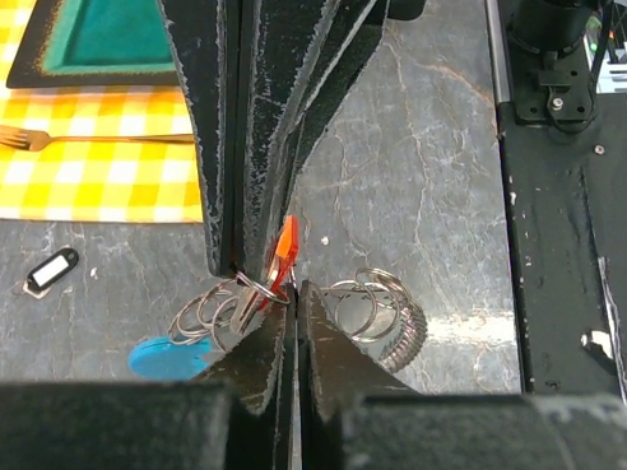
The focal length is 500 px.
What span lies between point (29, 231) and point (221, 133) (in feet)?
1.398

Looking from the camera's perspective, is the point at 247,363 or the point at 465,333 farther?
the point at 465,333

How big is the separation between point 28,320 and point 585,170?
0.489 meters

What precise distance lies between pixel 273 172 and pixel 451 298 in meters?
0.321

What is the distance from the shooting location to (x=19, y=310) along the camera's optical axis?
421 millimetres

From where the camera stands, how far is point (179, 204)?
1.442 feet

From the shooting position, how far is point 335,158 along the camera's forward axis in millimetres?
452

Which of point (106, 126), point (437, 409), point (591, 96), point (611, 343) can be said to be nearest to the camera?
point (437, 409)

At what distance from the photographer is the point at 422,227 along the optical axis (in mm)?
421

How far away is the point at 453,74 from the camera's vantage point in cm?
47.7

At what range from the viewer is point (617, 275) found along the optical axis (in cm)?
38.8

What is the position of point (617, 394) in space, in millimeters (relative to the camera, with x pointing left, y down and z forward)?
(-216, 113, 357)

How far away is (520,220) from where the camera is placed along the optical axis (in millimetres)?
414

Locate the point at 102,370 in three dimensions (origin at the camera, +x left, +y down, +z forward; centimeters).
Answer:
(16.9, 10.8, 39.6)

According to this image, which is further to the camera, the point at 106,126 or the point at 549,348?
the point at 106,126

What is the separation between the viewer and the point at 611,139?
17.05 inches

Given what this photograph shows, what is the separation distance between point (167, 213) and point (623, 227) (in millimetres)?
379

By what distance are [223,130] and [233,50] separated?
1.6cm

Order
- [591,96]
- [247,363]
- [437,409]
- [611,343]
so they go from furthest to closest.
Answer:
[591,96]
[611,343]
[247,363]
[437,409]

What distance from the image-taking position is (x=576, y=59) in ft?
1.497

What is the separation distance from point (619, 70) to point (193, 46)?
49.6cm

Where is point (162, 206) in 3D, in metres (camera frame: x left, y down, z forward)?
(0.134, -0.025, 0.440)

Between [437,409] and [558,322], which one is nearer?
[437,409]
